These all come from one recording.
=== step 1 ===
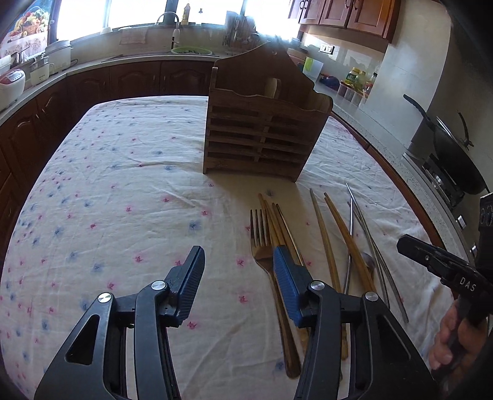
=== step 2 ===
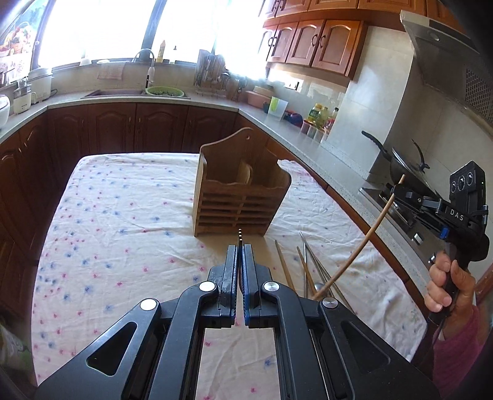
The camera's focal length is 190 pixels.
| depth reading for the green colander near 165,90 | 1200 mm |
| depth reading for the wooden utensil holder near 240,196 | 303 mm |
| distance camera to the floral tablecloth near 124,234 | 283 mm |
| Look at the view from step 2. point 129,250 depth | 264 mm |
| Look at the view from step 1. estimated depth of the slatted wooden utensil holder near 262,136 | 220 mm |
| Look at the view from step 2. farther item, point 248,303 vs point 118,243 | point 118,243 |
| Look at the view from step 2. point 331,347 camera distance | 46 mm |
